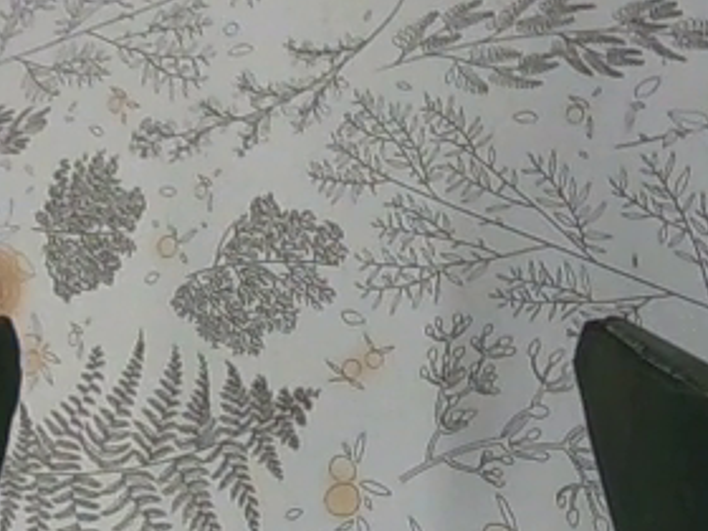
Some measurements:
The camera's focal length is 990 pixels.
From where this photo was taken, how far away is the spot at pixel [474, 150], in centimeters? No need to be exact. 34 centimeters
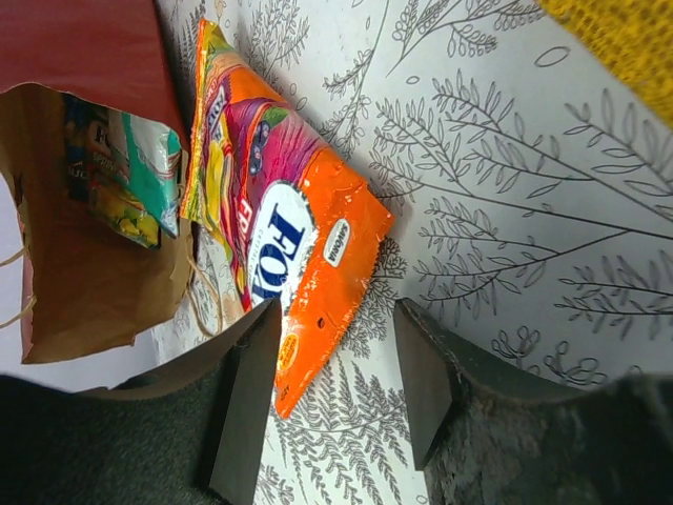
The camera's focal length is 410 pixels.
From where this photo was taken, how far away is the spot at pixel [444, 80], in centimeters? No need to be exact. 12 centimeters
